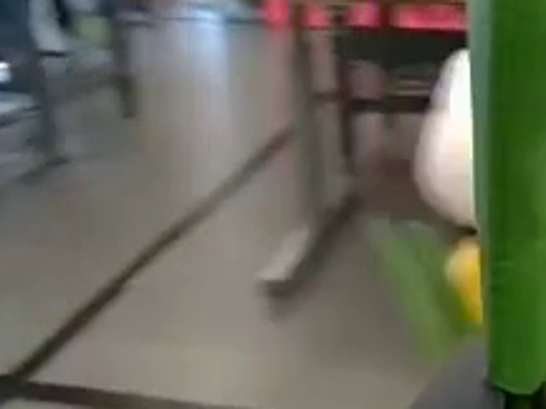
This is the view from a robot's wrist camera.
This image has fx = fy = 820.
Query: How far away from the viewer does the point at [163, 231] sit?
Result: 280 cm
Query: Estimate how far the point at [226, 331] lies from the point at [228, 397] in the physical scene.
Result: 29 cm
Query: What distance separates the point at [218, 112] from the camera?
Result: 385 cm
